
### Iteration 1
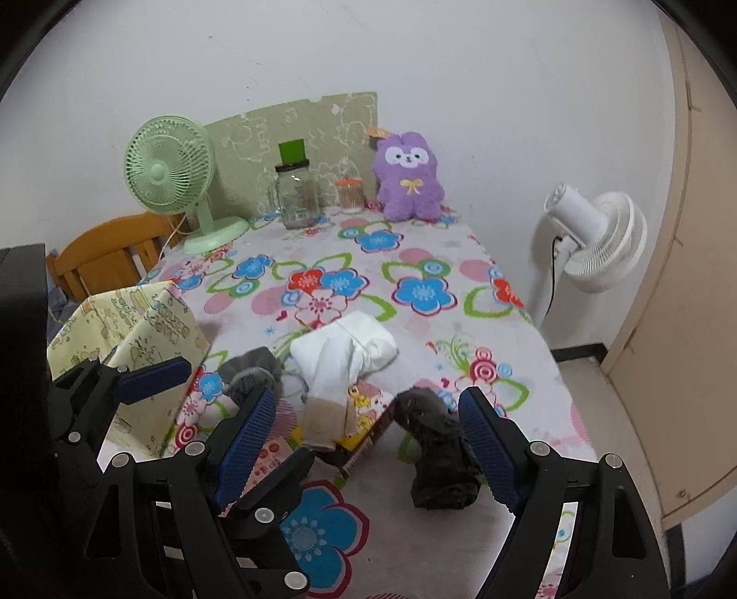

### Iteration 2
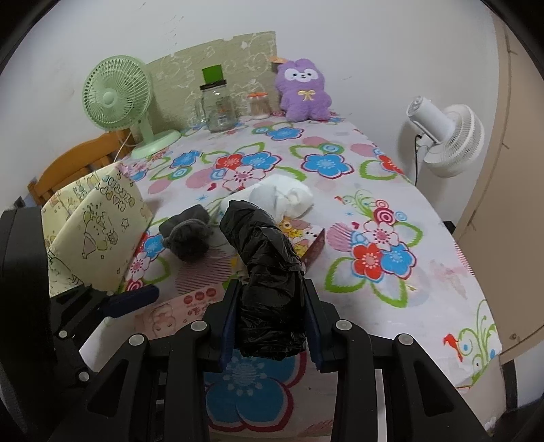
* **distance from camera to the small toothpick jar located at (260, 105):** 20.0 in
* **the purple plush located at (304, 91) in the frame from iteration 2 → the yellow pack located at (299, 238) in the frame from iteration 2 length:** 17.9 in
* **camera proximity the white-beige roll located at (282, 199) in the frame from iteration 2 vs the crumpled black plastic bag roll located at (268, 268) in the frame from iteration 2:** The crumpled black plastic bag roll
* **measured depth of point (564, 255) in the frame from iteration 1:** 22.2 in
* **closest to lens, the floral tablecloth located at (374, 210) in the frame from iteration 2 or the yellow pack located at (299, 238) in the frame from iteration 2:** The yellow pack
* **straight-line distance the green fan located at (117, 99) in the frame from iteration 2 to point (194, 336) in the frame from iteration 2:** 21.8 in
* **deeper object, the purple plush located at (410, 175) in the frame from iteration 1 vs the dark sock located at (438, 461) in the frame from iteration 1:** The purple plush
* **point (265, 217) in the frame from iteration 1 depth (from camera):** 25.9 in
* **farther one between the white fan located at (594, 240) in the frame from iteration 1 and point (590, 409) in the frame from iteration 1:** Point (590, 409) in the frame from iteration 1
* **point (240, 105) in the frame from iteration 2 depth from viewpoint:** 22.6 in
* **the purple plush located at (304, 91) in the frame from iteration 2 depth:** 17.3 in
